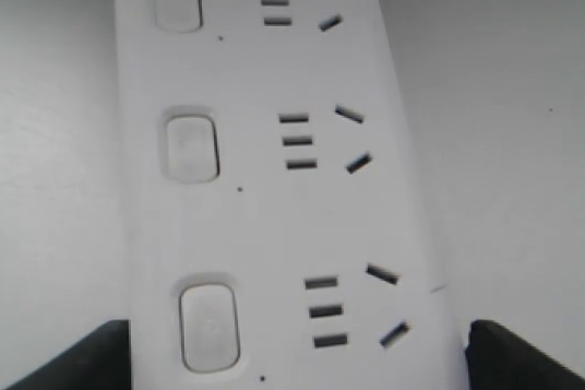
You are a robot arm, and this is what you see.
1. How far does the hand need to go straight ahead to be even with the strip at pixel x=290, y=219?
approximately 1.2 cm
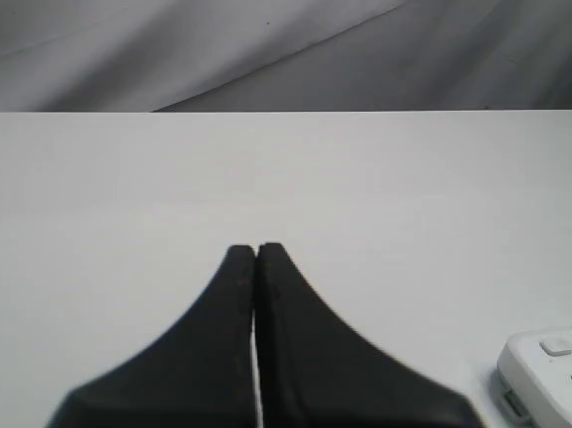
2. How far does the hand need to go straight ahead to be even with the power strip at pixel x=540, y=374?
approximately 12.5 cm
